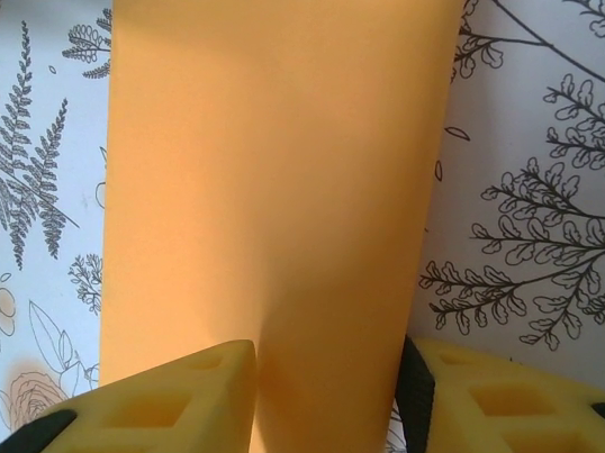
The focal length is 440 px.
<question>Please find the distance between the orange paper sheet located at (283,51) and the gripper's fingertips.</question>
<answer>about 6.5 cm</answer>
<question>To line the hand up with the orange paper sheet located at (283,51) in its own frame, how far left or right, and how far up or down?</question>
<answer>left by 1.0 cm, up by 6.0 cm</answer>
